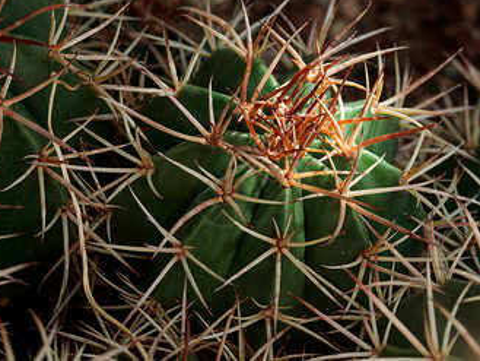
depth to the cactus @ column 266, row 186 ... 344mm.
depth to point column 237, row 173 ... 342mm.
depth to point column 101, row 291 ... 374mm.
depth to point column 145, row 171 ... 350mm.
depth to point column 292, row 212 ... 340mm.
